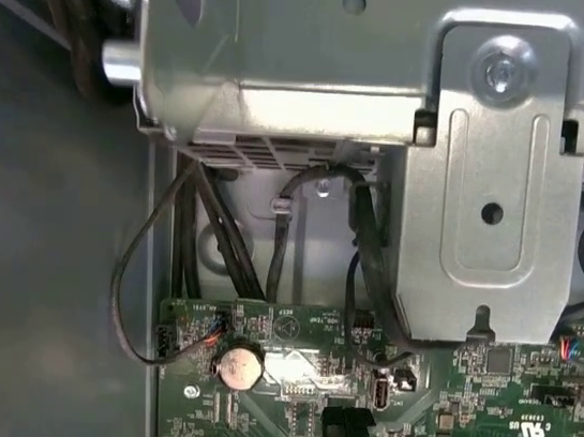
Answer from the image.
Which direction of camera yaw, right or left, would bring the grey metal bracket at (485, 202) closer to the middle of the image? -> Right.
Which vertical rule-of-thirds line is the green motherboard at (511, 407) farther from: right or left? -> Left.
